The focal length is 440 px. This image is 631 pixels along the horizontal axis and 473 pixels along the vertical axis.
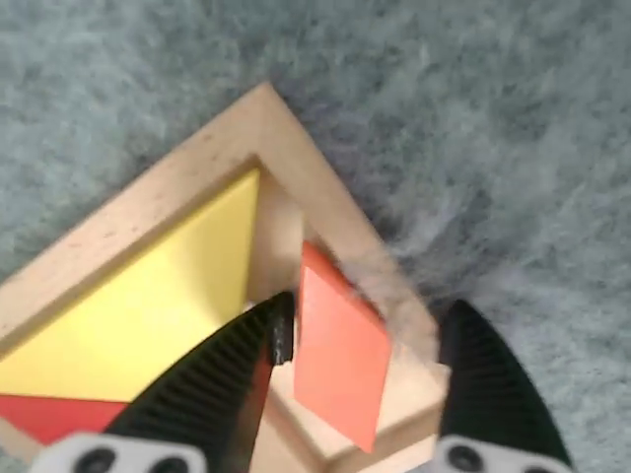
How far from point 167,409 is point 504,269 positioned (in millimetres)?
87

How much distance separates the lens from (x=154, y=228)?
99 mm

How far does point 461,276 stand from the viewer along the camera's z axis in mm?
118

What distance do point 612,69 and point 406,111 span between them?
0.044 m

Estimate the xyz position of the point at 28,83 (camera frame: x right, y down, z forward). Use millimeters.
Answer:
(-61, -32, 91)

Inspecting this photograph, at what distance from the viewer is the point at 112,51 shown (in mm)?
90

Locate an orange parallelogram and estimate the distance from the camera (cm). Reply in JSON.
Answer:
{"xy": [340, 351], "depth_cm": 11.6}

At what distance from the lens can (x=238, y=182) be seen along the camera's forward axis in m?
0.098

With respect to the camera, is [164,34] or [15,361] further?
[15,361]

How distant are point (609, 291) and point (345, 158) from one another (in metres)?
0.084

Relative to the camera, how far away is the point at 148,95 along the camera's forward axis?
0.308ft

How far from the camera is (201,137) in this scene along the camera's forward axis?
9.0 centimetres

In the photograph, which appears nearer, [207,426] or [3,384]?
[207,426]

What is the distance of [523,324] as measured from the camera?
128 mm

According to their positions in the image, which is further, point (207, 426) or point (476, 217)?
point (476, 217)

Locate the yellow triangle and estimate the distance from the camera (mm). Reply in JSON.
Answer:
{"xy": [148, 305], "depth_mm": 109}

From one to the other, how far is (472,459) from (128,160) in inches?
3.61

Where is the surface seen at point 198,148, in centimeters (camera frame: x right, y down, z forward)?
(-2.6, -1.8, 9.1)

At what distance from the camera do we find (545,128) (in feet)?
0.329
